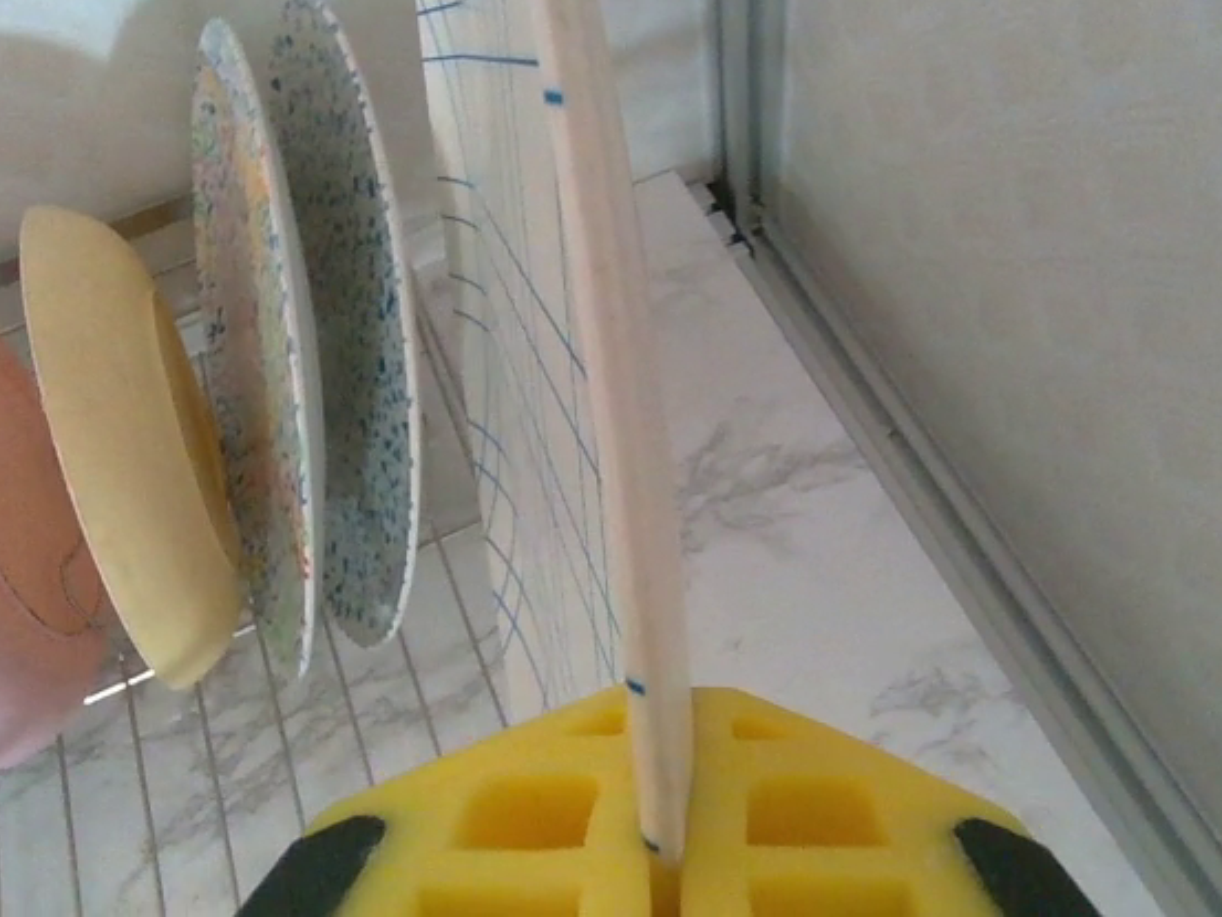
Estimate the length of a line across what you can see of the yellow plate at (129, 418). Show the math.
Real size ≈ 17.6 cm
Opposite edges: (72, 214), (201, 676)
Apparent size = √((201 − 72)² + (676 − 214)²) = 480 px
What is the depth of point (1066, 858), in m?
0.347
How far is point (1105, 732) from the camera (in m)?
0.387
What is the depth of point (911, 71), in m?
0.374
